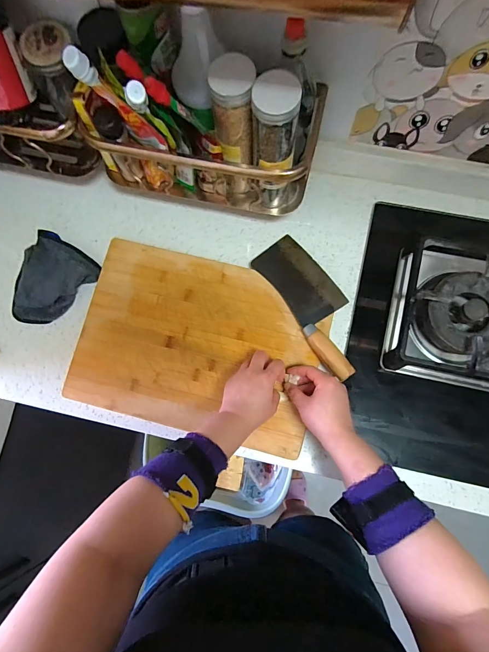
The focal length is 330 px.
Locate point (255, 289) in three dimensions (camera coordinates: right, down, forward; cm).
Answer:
(1.9, -5.1, 58.7)

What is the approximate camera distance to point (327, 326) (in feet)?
1.855

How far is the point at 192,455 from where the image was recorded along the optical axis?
35.8 cm

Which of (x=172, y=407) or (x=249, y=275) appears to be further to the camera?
(x=249, y=275)

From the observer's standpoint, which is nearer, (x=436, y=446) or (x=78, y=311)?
(x=436, y=446)

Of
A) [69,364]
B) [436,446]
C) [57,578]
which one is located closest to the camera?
[57,578]

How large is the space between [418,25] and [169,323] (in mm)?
494

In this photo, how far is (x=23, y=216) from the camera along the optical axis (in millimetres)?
670

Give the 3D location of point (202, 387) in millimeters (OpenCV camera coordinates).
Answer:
(-71, 114, 541)

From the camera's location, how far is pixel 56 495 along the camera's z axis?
671 mm

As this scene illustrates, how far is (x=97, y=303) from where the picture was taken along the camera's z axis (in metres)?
0.588

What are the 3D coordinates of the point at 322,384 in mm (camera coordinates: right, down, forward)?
(108, 90, 453)

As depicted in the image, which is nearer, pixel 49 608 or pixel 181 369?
pixel 49 608

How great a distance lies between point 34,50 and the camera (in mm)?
538

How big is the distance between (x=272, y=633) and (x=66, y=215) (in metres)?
0.744

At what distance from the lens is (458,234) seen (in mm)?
812

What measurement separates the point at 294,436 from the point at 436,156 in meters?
0.516

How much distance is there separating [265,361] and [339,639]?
35.0 cm

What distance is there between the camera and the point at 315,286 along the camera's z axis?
58.7 cm

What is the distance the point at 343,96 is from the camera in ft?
1.913

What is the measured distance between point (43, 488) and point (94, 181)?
631mm

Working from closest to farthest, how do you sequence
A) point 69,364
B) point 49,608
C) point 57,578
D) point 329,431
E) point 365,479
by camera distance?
1. point 49,608
2. point 57,578
3. point 365,479
4. point 329,431
5. point 69,364

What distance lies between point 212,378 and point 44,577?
1.144 feet
